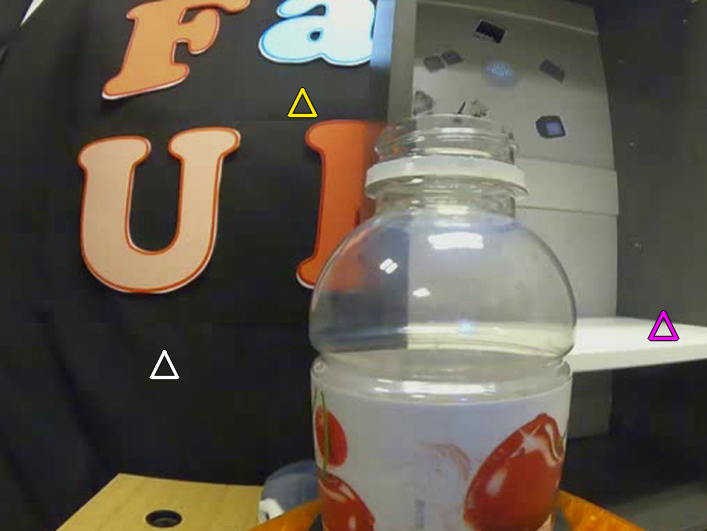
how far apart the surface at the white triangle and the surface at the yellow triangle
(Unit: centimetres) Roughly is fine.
About 56 centimetres, straight-line.

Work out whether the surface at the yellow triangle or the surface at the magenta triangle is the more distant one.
Probably the surface at the yellow triangle.

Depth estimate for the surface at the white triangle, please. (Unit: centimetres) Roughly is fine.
About 70 centimetres from the camera.

